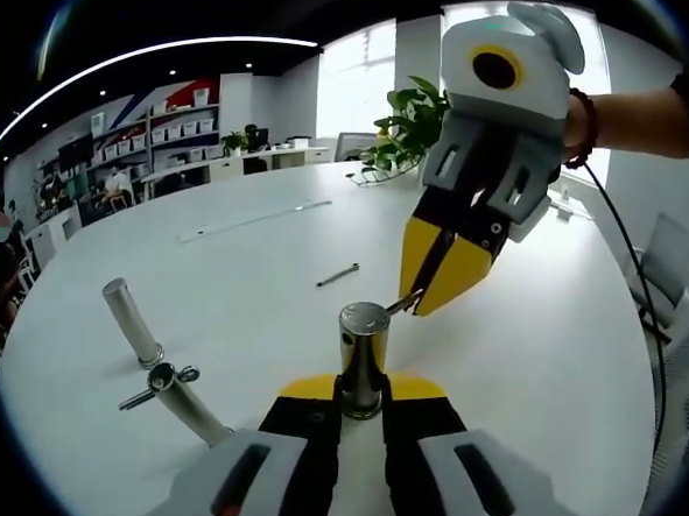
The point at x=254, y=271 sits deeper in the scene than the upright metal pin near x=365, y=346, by 164 mm.
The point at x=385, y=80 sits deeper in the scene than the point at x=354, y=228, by 2237 mm.
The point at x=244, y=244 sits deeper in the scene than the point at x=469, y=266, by 203 mm.
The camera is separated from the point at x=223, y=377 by 131 mm.
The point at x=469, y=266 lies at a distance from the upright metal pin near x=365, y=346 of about 64 mm.
